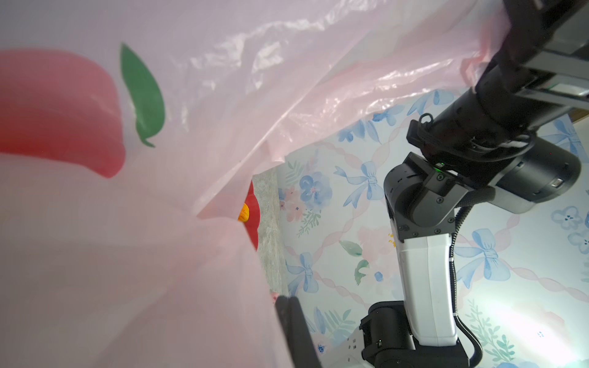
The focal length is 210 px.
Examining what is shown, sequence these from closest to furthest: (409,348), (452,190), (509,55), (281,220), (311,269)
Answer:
(509,55), (452,190), (409,348), (311,269), (281,220)

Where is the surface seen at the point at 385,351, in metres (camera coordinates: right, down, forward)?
(0.144, 0.229, 0.309)

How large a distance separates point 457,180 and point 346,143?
25.65 inches

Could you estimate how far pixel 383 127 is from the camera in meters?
0.799

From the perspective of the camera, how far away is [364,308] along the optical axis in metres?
0.725

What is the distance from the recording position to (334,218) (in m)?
0.811

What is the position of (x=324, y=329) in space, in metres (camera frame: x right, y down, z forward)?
(0.128, 0.485, 0.762)

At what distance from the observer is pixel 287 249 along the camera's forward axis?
2.806 ft

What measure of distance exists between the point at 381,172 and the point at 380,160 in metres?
0.042

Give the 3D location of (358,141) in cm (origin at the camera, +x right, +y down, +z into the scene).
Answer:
(27.5, -17.8, 82.4)

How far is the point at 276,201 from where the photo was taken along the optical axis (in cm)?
82.2

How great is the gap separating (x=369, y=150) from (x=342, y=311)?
57.3 cm

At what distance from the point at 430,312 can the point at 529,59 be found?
0.277m

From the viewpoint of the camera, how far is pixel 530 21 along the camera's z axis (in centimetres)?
10.5

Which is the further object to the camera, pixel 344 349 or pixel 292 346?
pixel 344 349

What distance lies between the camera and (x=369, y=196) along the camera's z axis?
78.0cm

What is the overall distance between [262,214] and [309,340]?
61.8 centimetres

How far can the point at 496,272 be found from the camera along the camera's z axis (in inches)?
24.36

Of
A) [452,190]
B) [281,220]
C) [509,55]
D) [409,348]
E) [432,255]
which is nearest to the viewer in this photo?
[509,55]

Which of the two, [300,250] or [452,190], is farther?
[300,250]

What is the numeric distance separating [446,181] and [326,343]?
2.506ft

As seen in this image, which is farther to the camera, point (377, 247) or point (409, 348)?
point (377, 247)

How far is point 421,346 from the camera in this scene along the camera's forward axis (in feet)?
0.955
